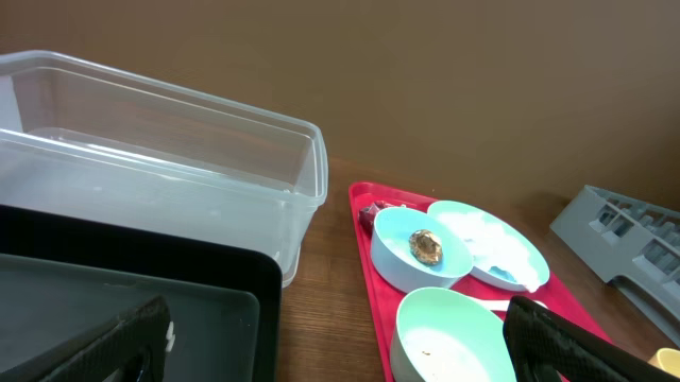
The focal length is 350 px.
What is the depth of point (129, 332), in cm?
7.7
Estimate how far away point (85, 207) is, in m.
0.270
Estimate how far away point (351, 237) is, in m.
0.434
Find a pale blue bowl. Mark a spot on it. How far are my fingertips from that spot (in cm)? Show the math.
Where the fingertips would meet: at (337, 314), depth ≈ 9.5 cm
Pale blue bowl: at (407, 274), depth ≈ 35.0 cm
Ahead = object depth - fingertip depth = 35.0 - 9.5 = 25.5 cm
Right of the fingertips ≈ 6.9 cm
Down from the fingertips ≈ 5.0 cm
Total distance = sqrt(ahead^2 + right^2 + down^2) = sqrt(25.5^2 + 6.9^2 + 5.0^2) = 26.9 cm
